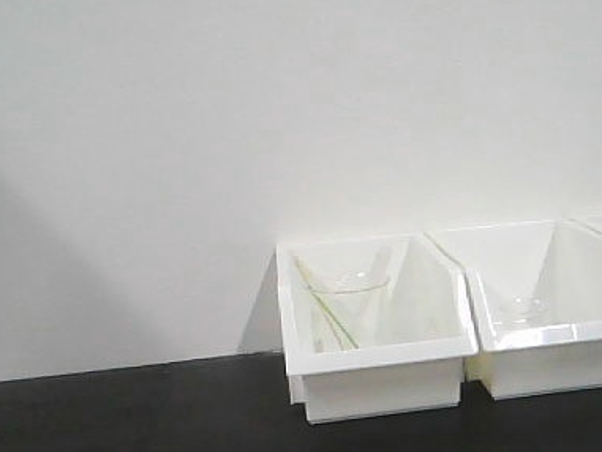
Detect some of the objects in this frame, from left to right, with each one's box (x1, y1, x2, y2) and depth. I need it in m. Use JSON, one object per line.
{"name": "white plastic bin", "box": [277, 235, 477, 422], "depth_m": 0.743}
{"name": "clear plastic beaker", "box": [310, 270, 390, 351], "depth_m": 0.713}

